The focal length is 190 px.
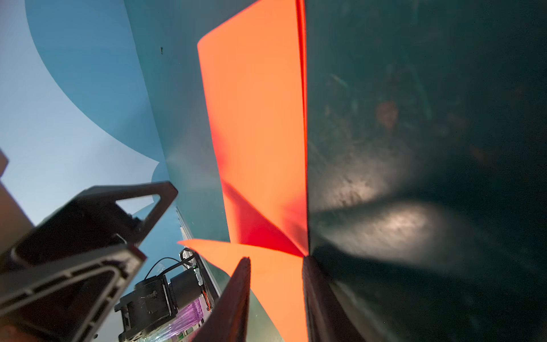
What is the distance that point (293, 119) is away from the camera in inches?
3.05

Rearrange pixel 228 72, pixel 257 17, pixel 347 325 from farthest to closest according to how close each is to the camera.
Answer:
pixel 228 72 > pixel 257 17 > pixel 347 325

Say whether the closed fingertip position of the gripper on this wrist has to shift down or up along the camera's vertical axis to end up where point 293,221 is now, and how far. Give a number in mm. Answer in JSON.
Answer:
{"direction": "up", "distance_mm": 23}

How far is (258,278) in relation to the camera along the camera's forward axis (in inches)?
5.85

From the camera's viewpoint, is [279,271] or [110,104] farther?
[110,104]

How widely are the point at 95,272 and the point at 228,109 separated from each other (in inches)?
4.53

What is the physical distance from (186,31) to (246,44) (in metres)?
0.098

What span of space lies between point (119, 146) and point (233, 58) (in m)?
0.633

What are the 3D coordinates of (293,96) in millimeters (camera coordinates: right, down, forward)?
(7, -23, 74)

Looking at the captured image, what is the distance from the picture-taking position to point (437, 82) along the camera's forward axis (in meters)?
0.041

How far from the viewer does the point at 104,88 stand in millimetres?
518

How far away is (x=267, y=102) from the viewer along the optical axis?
87mm

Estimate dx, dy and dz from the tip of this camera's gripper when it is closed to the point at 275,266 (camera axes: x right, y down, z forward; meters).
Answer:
(0.001, 0.012, 0.025)

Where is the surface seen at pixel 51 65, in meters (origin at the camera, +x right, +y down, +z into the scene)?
(-0.538, -0.214, 0.461)

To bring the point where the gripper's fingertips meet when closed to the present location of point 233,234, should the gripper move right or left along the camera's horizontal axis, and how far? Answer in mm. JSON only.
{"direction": "left", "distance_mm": 37}

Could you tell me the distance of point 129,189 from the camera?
0.521 ft

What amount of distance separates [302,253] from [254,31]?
0.097 m

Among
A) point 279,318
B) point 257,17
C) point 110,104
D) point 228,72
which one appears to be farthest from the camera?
point 110,104

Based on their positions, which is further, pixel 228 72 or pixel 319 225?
pixel 228 72

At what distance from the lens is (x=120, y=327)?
329 mm

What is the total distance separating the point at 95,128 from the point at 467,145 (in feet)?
2.376

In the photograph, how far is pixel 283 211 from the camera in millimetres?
98

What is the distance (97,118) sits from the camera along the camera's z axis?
1.713 ft

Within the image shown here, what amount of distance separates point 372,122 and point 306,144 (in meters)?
0.026

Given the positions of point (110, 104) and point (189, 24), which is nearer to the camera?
point (189, 24)

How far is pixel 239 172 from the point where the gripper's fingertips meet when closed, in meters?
0.061

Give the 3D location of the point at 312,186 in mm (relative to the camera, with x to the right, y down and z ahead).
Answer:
(16, 10, 79)
